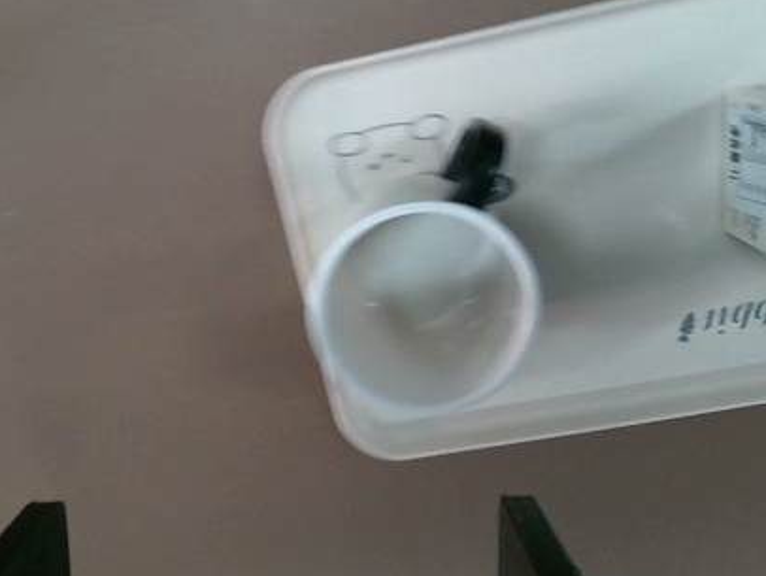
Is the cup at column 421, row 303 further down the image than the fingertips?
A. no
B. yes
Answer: A.
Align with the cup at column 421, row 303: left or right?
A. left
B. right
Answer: B.
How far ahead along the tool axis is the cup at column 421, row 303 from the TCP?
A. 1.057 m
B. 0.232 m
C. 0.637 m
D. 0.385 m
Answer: B.
